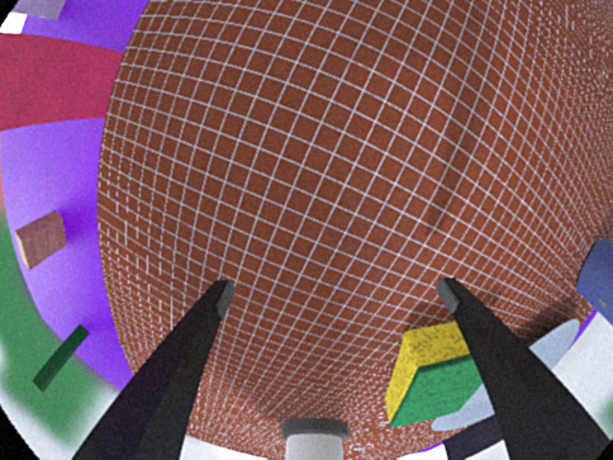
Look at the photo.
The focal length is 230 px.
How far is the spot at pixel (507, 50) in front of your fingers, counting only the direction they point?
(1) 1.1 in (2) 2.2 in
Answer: (1)
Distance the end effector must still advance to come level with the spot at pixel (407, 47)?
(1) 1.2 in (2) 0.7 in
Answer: (1)
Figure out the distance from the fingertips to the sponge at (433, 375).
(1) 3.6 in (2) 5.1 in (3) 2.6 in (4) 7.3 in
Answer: (1)
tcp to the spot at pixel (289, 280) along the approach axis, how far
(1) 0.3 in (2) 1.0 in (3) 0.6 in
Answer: (2)
